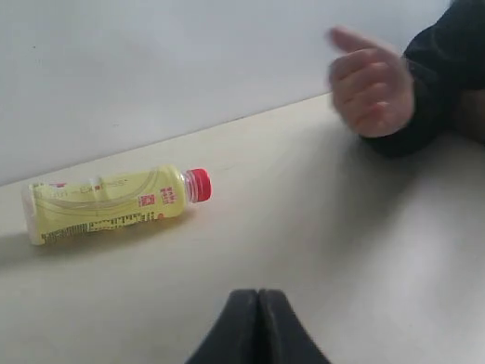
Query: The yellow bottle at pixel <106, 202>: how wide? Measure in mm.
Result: It's about 56 millimeters across.
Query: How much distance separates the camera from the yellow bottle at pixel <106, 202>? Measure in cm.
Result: It's roughly 48.1 centimeters from the lens.
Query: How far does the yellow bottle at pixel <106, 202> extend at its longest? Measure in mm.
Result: It measures roughly 198 millimeters.
